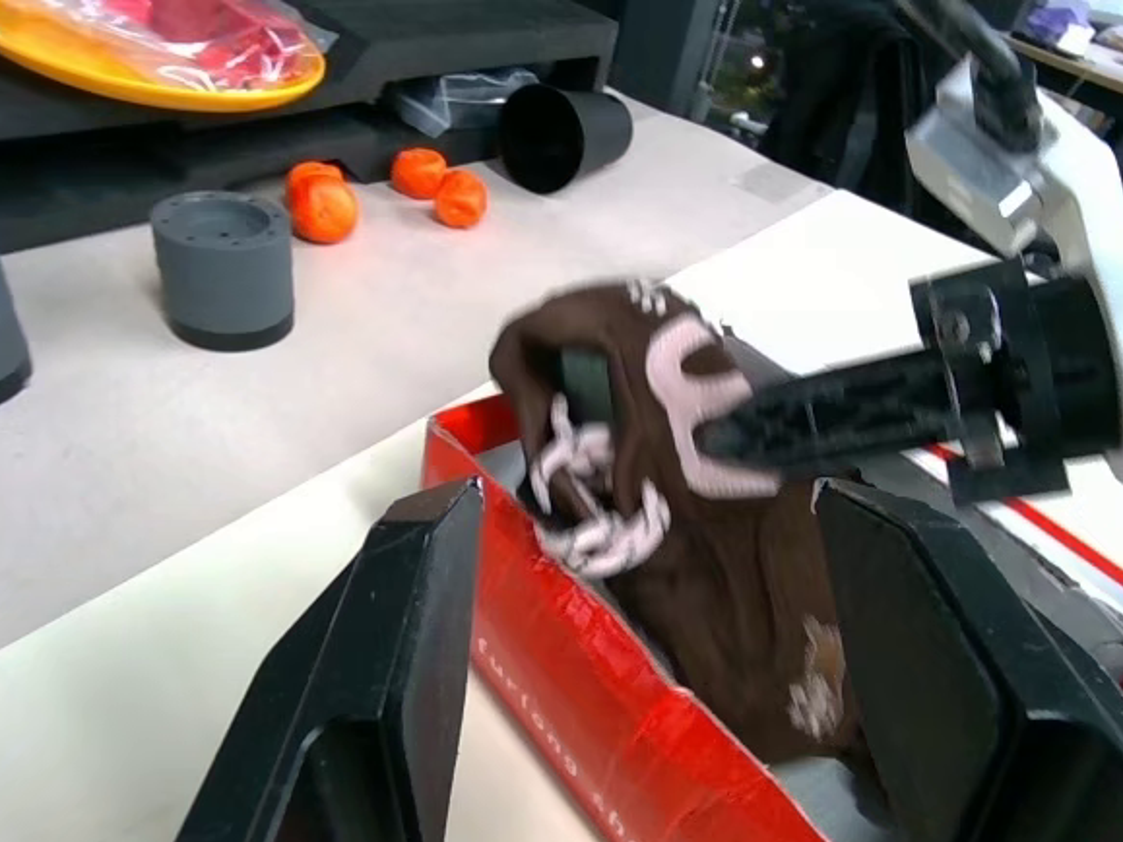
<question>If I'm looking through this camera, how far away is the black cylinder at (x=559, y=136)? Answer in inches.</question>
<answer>23.1 in</answer>
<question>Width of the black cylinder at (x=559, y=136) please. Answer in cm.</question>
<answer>6.5 cm</answer>
